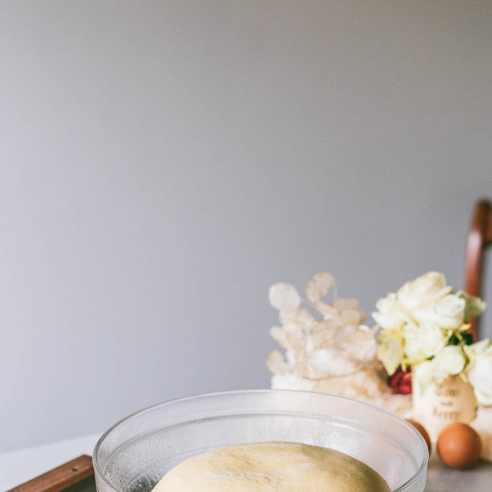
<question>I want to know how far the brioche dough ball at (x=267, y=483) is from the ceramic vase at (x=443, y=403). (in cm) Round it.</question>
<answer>36 cm</answer>
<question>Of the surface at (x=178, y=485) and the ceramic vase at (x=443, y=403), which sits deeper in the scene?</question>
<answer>the ceramic vase at (x=443, y=403)</answer>
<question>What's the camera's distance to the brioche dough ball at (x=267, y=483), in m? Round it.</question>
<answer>0.93 m</answer>
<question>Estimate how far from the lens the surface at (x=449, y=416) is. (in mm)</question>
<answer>1243 mm</answer>
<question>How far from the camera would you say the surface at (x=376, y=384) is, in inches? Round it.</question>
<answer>51 in</answer>
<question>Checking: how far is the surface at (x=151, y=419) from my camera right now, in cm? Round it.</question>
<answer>111 cm</answer>
